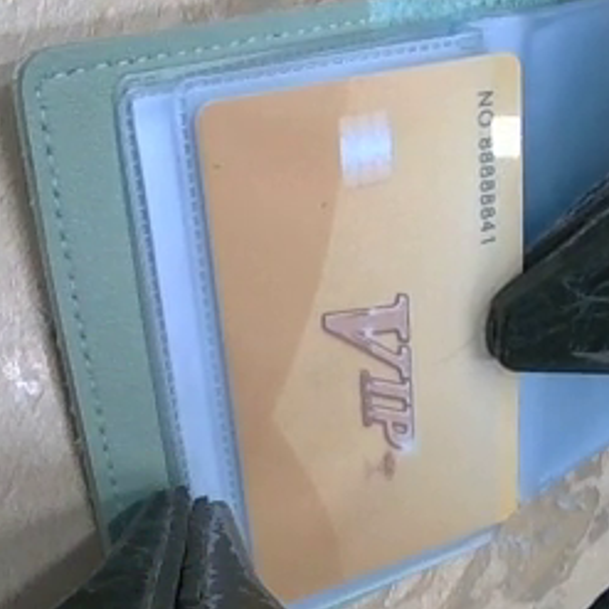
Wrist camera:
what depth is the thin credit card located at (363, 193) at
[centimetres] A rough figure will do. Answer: Approximately 15 cm.
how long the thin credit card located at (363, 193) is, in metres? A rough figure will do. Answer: Approximately 0.08 m.
